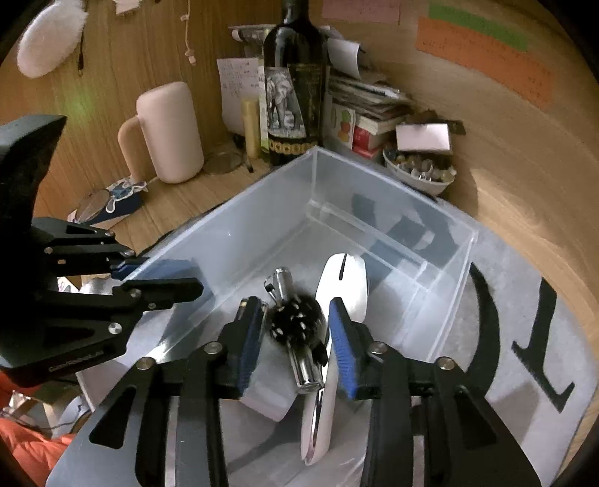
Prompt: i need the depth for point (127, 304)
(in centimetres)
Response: 9.6 centimetres.

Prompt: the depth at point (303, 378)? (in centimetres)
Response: 11.0 centimetres.

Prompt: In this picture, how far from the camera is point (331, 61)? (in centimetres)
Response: 21.4 centimetres.

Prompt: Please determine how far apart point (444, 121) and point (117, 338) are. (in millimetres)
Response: 359 millimetres.

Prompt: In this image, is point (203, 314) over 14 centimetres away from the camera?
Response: Yes.

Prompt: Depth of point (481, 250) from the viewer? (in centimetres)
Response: 21.6 centimetres.

